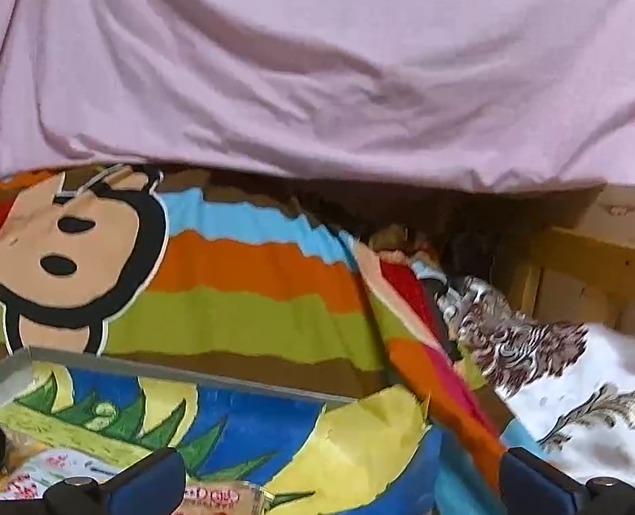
Prompt: Estimate, in the real 3D scene, the distance from pixel 284,320 to pixel 619,376. Use mm. Just the number.
Response: 285

Prompt: Estimate, in the real 3D scene, the distance from pixel 221,250 to pixel 407,276. Use mm. Just the number.
Response: 197

Prompt: Estimate, in the real 3D scene, the distance from pixel 581,268 to pixel 300,115. Use mm. Just the number.
Response: 396

Prompt: What's the camera's distance to pixel 407,276 (mm)? Just the number.
Response: 524

Prompt: Say the depth of pixel 284,320. Use mm. Just the number.
Response: 451

Prompt: How far away from the viewer does pixel 619,376 sit (mm)? Just the number.
Response: 308

Prompt: How far is pixel 221,250 from me, looking through this camera (mm)? Just the number.
Response: 531

Prompt: Which sits in front relative to the camera, pixel 300,115 or pixel 581,268?
Response: pixel 581,268

